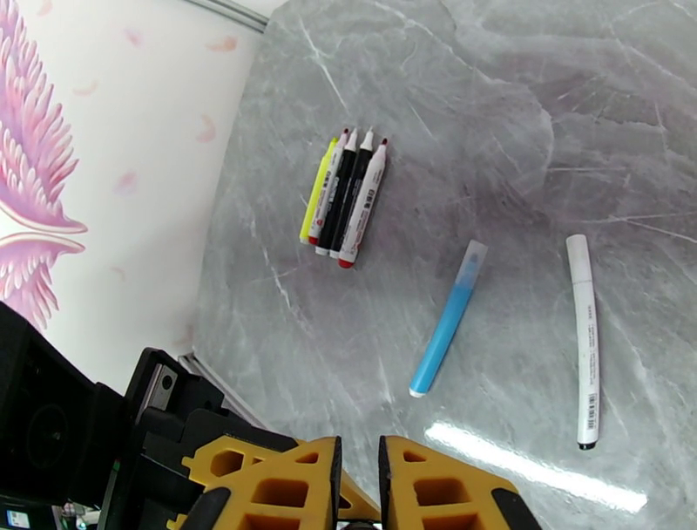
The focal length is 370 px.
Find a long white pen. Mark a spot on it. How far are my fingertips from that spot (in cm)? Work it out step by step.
Where the fingertips would meet: pixel (366, 449), depth: about 9.0 cm
Long white pen: pixel (325, 193), depth: about 38.4 cm
Ahead = object depth - fingertip depth = 38.4 - 9.0 = 29.4 cm
Right of the fingertips: about -3.7 cm
Down from the fingertips: about -12.6 cm
Total distance = sqrt(ahead^2 + right^2 + down^2) = sqrt(29.4^2 + (-3.7)^2 + (-12.6)^2) = 32.2 cm
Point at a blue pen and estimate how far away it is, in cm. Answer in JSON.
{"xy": [468, 273], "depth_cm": 26.9}
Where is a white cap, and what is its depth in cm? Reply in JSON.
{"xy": [577, 245], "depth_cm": 20.9}
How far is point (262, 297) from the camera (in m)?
0.47
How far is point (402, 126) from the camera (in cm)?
34.1
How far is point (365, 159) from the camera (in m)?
0.36
